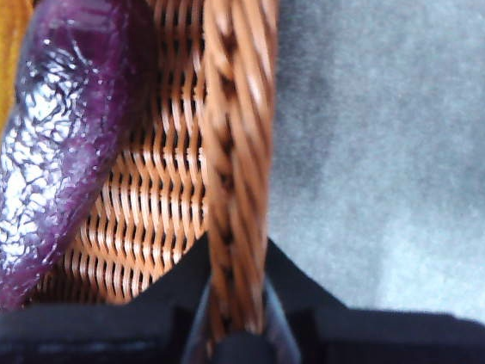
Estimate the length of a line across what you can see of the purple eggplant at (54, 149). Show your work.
Actual size: about 3.5 cm
Edges: (3, 136), (111, 165)
Size in pixels = sqrt((111 - 3)^2 + (165 - 136)^2) = 112 px
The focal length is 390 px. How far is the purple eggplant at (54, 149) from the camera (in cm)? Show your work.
Depth = focal length * actual size / size in pixels = 390 * 3.5 / 112 = 12.2 cm
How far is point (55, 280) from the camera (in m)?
0.195
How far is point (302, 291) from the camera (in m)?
0.086
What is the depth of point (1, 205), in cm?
13.6
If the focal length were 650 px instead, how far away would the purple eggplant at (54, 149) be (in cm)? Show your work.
Depth = focal length * actual size / size in pixels = 650 * 3.5 / 112 = 20.3 cm
